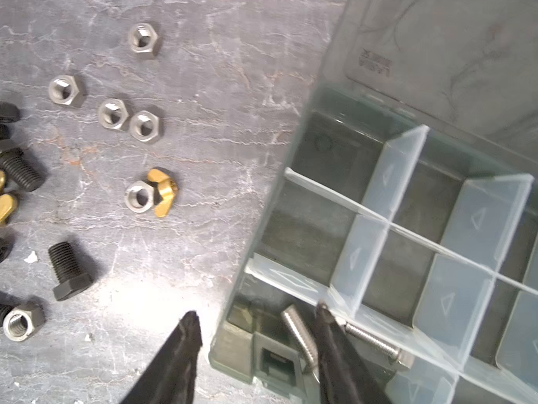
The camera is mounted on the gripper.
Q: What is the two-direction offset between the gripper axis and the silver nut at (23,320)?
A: To center the silver nut at (23,320) on the tool axis, the gripper moves 19.8 cm left and 11.2 cm down.
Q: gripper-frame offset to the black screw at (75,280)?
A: The gripper should go 14.3 cm left, 7.1 cm down and 8.9 cm forward.
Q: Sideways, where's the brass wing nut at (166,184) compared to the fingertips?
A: About 7.5 cm left, I think.
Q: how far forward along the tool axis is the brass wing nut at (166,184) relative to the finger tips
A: Estimated 12.9 cm.
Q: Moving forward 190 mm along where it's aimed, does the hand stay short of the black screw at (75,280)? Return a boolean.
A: false
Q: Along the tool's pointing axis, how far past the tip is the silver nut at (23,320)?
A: Close to 8.6 cm.
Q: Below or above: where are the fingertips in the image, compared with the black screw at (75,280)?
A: In the image, the fingertips are below the black screw at (75,280).
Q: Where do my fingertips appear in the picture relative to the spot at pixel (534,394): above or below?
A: In the picture, the fingertips are above the spot at pixel (534,394).
